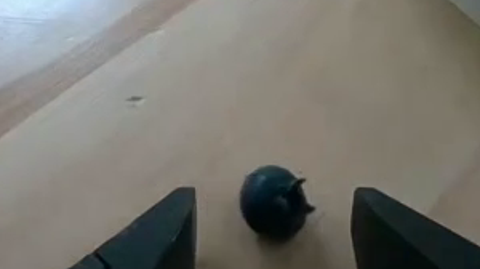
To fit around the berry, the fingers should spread 0.016 metres.
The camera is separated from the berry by 0.115 metres.
